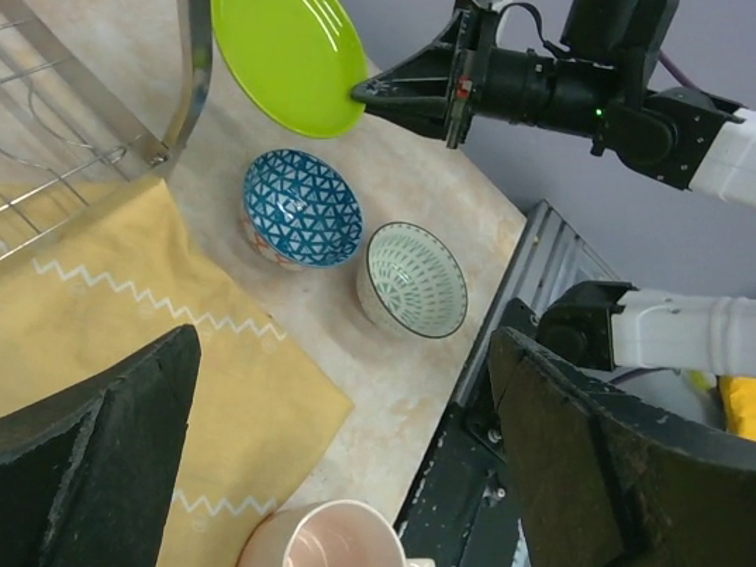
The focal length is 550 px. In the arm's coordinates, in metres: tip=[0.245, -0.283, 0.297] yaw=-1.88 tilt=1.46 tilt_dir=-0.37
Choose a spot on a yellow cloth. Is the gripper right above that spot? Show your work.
Yellow cloth: pixel (44, 320)
Going straight down, the gripper lands at: (140, 505)
Gap right in the picture: about -0.087 m
Gap up in the picture: about 0.102 m
Picture right, in the arm's axes = (cos(yaw), sin(yaw)) = (cos(-1.88), sin(-1.88)) = (-0.304, -0.953)
Picture up, in the arm's axes = (-sin(yaw), cos(yaw)) = (0.953, -0.304)
Move = gap right * picture right + gap up * picture up = -0.087 * (-0.304, -0.953) + 0.102 * (0.953, -0.304) = (0.124, 0.052) m
Target = tip + move = (0.245, -0.283) + (0.124, 0.052) = (0.369, -0.231) m
Distance to move = sqrt(0.124^2 + 0.052^2) = 0.134 m
Lined up (within 0.02 m)? 0.134 >= 0.02, so no
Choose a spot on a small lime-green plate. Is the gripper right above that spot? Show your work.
Small lime-green plate: pixel (285, 34)
Going straight down, the gripper lands at: (140, 505)
Gap right in the picture: about 0.016 m
Gap up in the picture: about 0.319 m
Picture right, in the arm's axes = (cos(yaw), sin(yaw)) = (cos(-1.88), sin(-1.88)) = (-0.304, -0.953)
Picture up, in the arm's axes = (-sin(yaw), cos(yaw)) = (0.953, -0.304)
Move = gap right * picture right + gap up * picture up = 0.016 * (-0.304, -0.953) + 0.319 * (0.953, -0.304) = (0.299, -0.112) m
Target = tip + move = (0.245, -0.283) + (0.299, -0.112) = (0.544, -0.395) m
Distance to move = sqrt(0.299^2 + (-0.112)^2) = 0.319 m
Lined up (within 0.02 m)? 0.319 >= 0.02, so no
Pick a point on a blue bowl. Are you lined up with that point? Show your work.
Blue bowl: pixel (300, 207)
Going straight down, the gripper lands at: (140, 505)
Gap right in the picture: about 0.084 m
Gap up in the picture: about 0.256 m
Picture right, in the arm's axes = (cos(yaw), sin(yaw)) = (cos(-1.88), sin(-1.88)) = (-0.304, -0.953)
Picture up, in the arm's axes = (-sin(yaw), cos(yaw)) = (0.953, -0.304)
Move = gap right * picture right + gap up * picture up = 0.084 * (-0.304, -0.953) + 0.256 * (0.953, -0.304) = (0.218, -0.158) m
Target = tip + move = (0.245, -0.283) + (0.218, -0.158) = (0.463, -0.441) m
Distance to move = sqrt(0.218^2 + (-0.158)^2) = 0.269 m
Lined up (within 0.02 m)? 0.269 >= 0.02, so no
